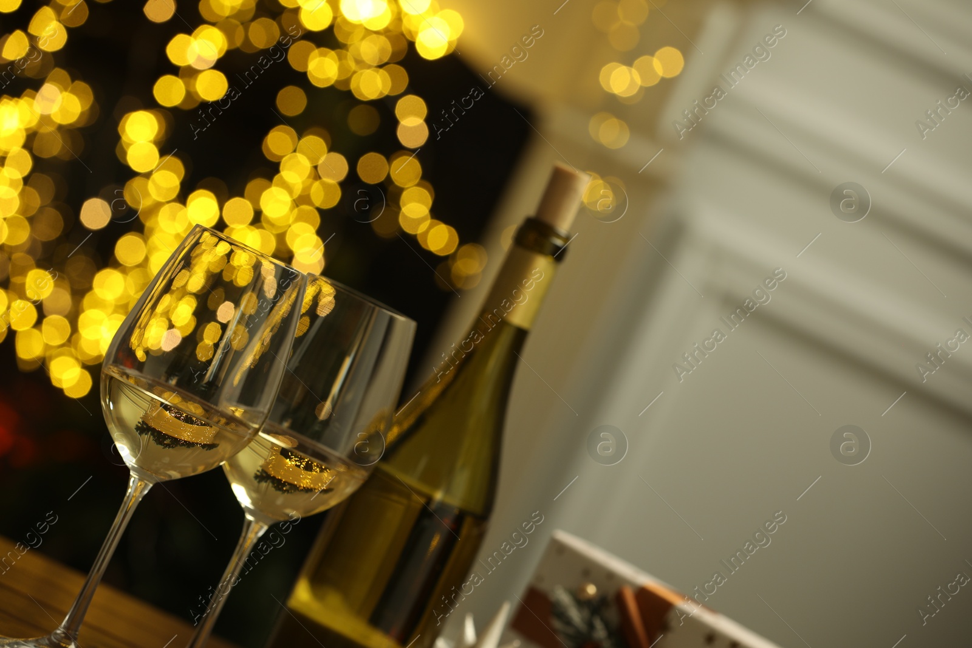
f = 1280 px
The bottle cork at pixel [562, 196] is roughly 0.019 metres across.
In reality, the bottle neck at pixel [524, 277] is 0.026 metres wide.
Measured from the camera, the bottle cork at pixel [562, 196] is 0.670 metres away.
